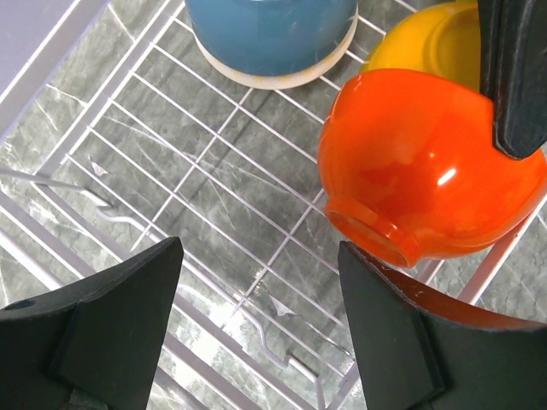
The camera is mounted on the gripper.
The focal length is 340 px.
From the viewpoint of this photo, the point at column 416, row 364 is 7.1 cm away.
As the crow flies, the point at column 247, row 316 to the point at column 433, row 157 is 19.4 cm.
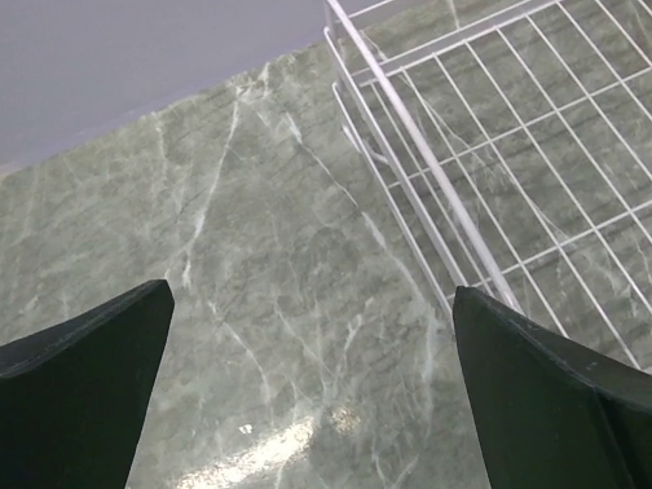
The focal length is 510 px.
From the viewpoint of this photo, the point at column 647, row 361 is 32.7 cm away.
As the crow flies, the point at column 369, row 401 to the point at column 432, row 484 is 6.3 cm.
